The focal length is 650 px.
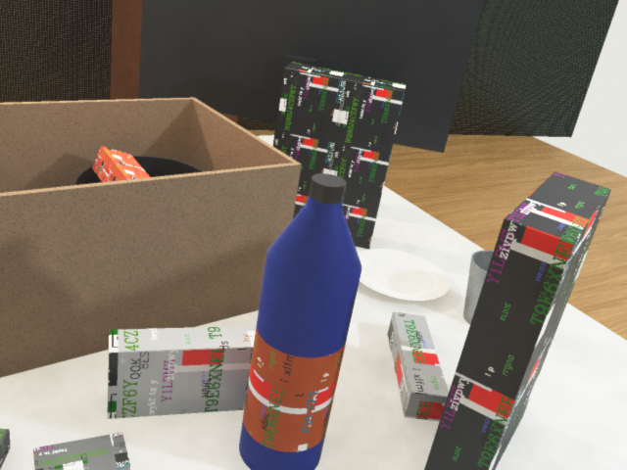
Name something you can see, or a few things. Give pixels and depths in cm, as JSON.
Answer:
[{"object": "monitor", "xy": [325, 33], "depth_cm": 117.2}, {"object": "plate", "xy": [402, 274], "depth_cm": 108.2}, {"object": "box", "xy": [416, 367], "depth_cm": 79.6}]

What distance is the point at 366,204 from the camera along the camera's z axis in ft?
3.676

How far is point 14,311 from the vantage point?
695 millimetres

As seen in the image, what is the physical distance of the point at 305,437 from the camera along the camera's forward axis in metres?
0.632

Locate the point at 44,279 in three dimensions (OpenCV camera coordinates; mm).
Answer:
(-291, 48, 699)

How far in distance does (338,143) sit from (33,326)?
569 millimetres

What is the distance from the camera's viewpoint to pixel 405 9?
114.4 centimetres

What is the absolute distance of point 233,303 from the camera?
2.911 ft

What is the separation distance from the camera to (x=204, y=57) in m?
1.207

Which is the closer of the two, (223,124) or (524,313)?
(524,313)

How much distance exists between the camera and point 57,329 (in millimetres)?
737

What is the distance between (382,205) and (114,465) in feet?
2.774

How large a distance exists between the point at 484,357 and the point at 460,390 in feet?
0.151

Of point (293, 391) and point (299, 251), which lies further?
point (293, 391)

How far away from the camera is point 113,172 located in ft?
2.873

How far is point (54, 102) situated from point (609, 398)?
0.868 metres

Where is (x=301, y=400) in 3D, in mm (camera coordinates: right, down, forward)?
(-11, 156, 607)

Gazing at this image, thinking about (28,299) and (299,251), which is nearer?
(299,251)
